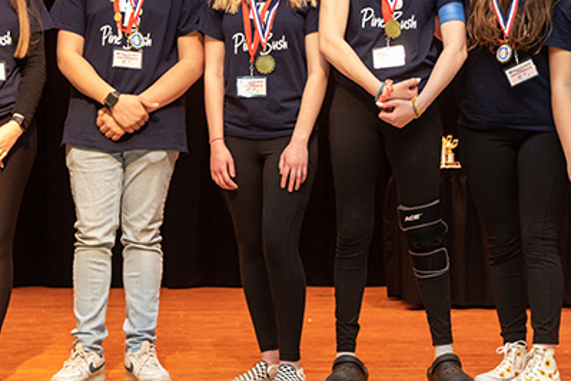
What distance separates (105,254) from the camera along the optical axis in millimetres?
3233

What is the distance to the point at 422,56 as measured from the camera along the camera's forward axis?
10.3 ft

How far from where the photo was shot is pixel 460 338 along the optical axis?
4.38 m

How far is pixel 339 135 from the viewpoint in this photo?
3.16 m

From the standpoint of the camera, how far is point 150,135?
10.6ft

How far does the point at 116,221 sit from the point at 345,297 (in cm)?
78

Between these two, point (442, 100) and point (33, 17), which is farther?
point (442, 100)

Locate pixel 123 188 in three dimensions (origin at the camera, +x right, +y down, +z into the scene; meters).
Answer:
(-0.53, -0.01, 3.29)

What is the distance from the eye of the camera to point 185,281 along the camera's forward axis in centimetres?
612

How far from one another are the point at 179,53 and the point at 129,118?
12.9 inches

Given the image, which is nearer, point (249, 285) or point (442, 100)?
point (249, 285)

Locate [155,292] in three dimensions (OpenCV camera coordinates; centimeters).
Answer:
(-43, 34, 329)

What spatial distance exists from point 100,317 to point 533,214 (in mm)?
1398

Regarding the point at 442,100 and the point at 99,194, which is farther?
the point at 442,100

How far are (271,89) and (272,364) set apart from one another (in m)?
0.89

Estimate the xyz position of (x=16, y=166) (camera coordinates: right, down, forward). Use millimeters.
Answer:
(-852, -72, 3121)

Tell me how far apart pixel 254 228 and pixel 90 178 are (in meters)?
0.55

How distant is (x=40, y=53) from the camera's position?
321 cm

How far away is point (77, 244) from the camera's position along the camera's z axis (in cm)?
326

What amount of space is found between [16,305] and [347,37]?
2.88m

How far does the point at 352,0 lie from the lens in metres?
3.15
